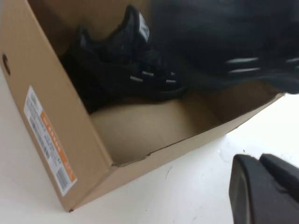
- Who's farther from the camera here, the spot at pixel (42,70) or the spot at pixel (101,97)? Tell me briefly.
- The spot at pixel (101,97).
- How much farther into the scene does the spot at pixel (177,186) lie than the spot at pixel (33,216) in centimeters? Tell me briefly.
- Estimated 9.6 centimeters.
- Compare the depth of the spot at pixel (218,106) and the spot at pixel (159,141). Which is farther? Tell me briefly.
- Probably the spot at pixel (218,106).
